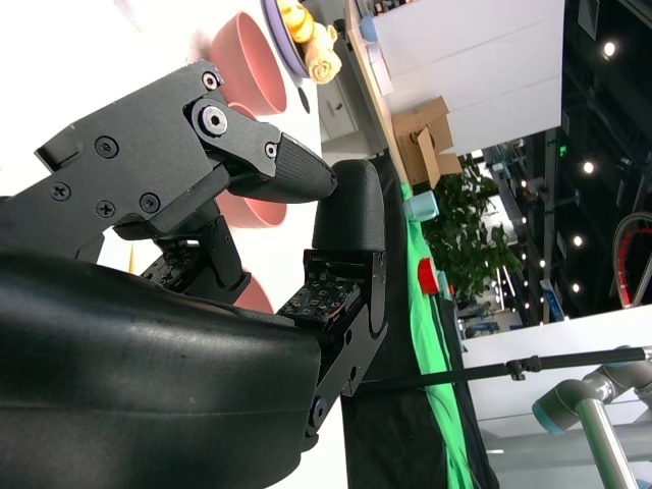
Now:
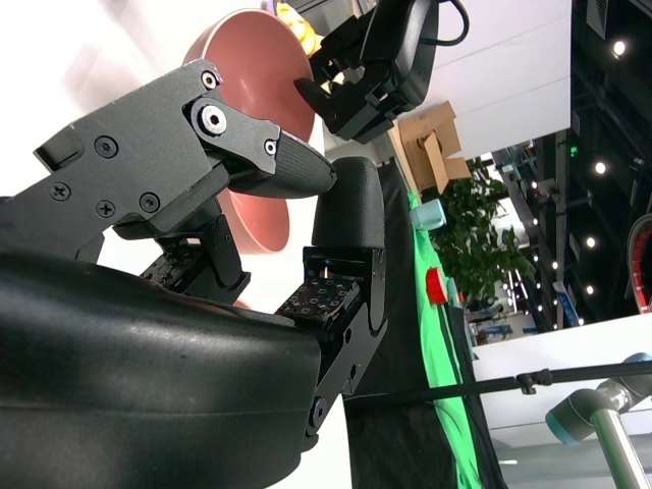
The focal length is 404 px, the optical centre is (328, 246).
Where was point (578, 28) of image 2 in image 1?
[570, 28]
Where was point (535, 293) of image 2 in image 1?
[522, 291]
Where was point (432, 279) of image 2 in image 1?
[424, 269]
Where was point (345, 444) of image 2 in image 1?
[341, 423]
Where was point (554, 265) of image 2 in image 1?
[542, 263]
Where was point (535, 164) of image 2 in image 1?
[525, 163]
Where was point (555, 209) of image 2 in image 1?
[544, 208]
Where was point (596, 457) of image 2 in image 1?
[581, 446]
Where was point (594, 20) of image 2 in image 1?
[585, 21]
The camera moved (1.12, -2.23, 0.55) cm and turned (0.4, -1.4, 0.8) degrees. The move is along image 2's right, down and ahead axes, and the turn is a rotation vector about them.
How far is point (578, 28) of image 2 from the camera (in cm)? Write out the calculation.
Same point in image 1: (570, 28)
Lens distortion: small
Corrected for the turn = (570, 28) rotated by (-0.4, 1.4, -0.8) degrees = (580, 25)
Shift in y = 25 - 28 = -3 px, too small to triangulate
Depth by eye ≈ 329.3 cm
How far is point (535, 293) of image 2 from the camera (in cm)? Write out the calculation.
Same point in image 1: (522, 291)
Lens distortion: small
Corrected for the turn = (522, 291) rotated by (-0.4, 1.4, -0.8) degrees = (535, 292)
Shift in y = 292 - 293 = -1 px, too small to triangulate
Depth by eye ≈ 421.6 cm
